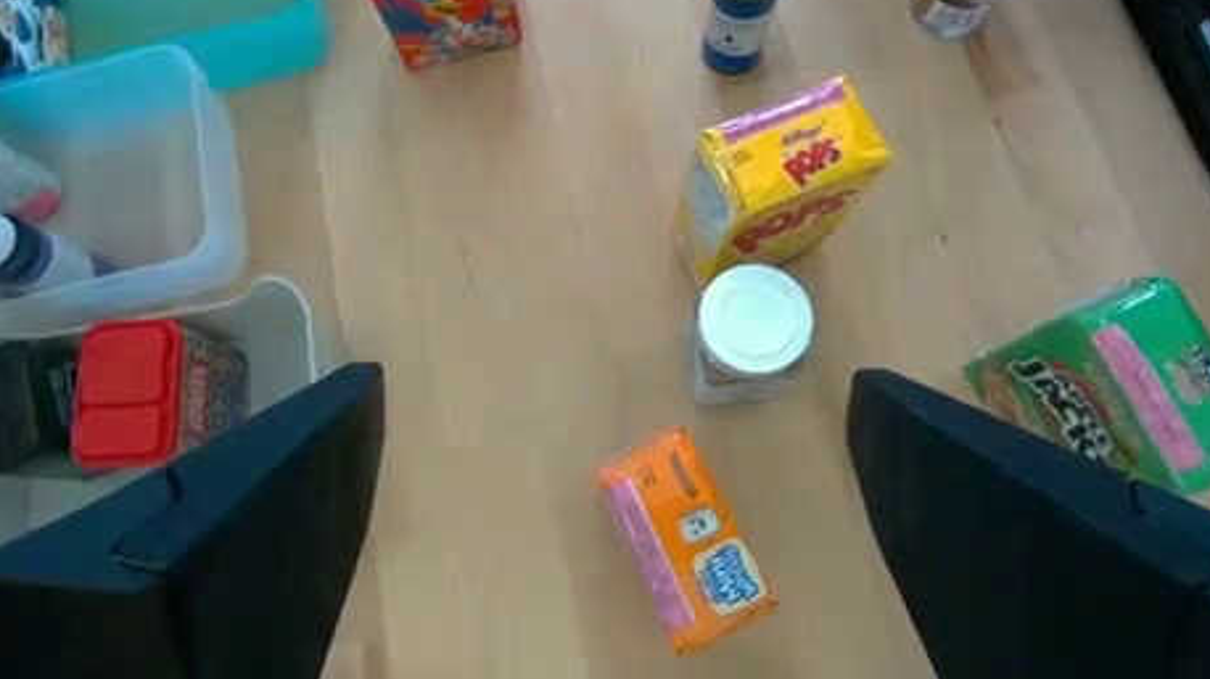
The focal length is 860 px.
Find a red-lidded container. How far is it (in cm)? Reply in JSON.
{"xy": [165, 376], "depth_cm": 38.4}
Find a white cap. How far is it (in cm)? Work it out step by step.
Location: (751, 310)
Edges: (698, 321), (812, 321)
Span in pixels = 812 − 698 = 114 px
True span ≈ 4.5 cm
Distance = focal length × true span ÷ span in pixels = 860 × 4.5 ÷ 114 = 33.9 cm
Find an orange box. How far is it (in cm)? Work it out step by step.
Location: (669, 508)
Edges: (636, 447), (728, 631)
Span in pixels = √((728 − 636)² + (631 − 447)²) = 206 px
True span ≈ 7.0 cm
Distance = focal length × true span ÷ span in pixels = 860 × 7.0 ÷ 206 = 29.2 cm
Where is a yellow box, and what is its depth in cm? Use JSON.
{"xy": [785, 162], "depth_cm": 34.0}
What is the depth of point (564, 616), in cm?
41.5
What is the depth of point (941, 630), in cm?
8.6
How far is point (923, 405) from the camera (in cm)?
9.2
